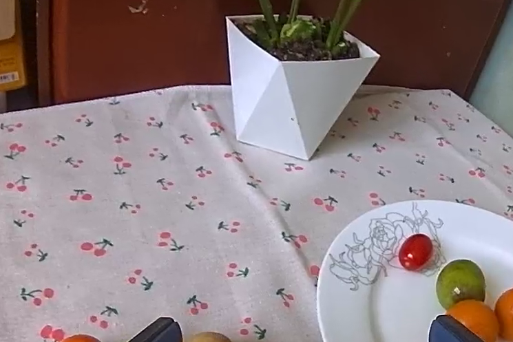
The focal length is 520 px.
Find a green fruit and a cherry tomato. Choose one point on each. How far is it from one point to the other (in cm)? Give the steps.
Green fruit: pixel (459, 283), depth ≈ 27.5 cm
Cherry tomato: pixel (416, 252), depth ≈ 30.1 cm
Offset in the image plane ≈ 2.5 cm
Depth offset = 30.1 - 27.5 = 2.6 cm
Straight-line distance = √(offset in the image plane² + depth offset²) = √(2.5² + 2.6²) = 3.6 cm
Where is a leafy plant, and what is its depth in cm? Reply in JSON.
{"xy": [299, 85], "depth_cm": 33.3}
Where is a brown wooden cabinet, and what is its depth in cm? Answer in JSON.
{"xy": [169, 3], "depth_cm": 34.8}
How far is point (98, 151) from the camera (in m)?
0.336
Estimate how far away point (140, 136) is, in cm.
36.0
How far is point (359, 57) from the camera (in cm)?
37.0
